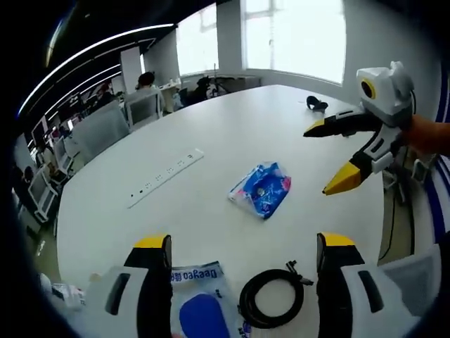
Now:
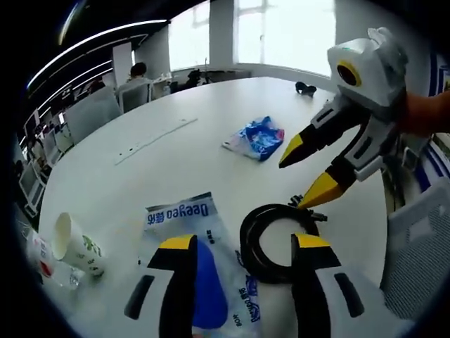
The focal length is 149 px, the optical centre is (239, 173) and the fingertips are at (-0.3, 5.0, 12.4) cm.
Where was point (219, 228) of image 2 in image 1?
[226, 288]
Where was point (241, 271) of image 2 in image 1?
[240, 316]
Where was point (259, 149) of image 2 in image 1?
[263, 207]
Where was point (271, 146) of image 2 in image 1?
[275, 200]
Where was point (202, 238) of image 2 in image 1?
[212, 293]
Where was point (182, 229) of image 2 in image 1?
[196, 287]
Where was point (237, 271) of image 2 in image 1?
[237, 315]
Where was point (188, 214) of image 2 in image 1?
[201, 277]
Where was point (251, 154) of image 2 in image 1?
[255, 213]
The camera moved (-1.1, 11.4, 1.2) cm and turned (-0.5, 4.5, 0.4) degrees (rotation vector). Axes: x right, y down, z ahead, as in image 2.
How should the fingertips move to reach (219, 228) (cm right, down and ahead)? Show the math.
Match in image 1: (226, 288)
Lens distortion: too large to triangulate
Depth ≈ 17.5 cm
Right of the camera ≈ -2.4 cm
Down from the camera ≈ 6.8 cm
From the fingertips = (right, down, depth) - fingertips = (-2.4, 6.8, 17.5) - (-0.3, 5.0, 12.4) = (-2.1, 1.8, 5.1) cm
Is that point where the fingertips would close? no
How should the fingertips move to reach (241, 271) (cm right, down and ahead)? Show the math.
Match in image 1: (240, 316)
Lens distortion: too large to triangulate
Depth ≈ 13.7 cm
Right of the camera ≈ 0.2 cm
Down from the camera ≈ 10.6 cm
From the fingertips = (right, down, depth) - fingertips = (0.2, 10.6, 13.7) - (-0.3, 5.0, 12.4) = (0.5, 5.6, 1.3) cm
Is that point where the fingertips would close? no
